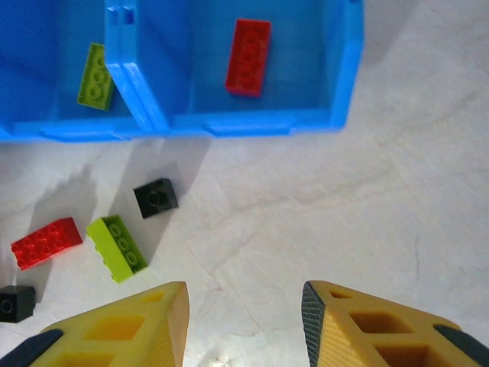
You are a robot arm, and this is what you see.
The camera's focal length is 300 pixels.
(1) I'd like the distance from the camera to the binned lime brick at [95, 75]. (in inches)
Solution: ~12.0in
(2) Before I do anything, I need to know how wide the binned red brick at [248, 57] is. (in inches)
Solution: ~1.3in
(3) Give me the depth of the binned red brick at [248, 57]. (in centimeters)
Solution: ~27.4cm
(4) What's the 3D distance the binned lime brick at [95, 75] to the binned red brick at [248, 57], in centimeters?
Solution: ~15.8cm
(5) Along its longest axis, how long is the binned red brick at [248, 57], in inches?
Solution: ~2.7in
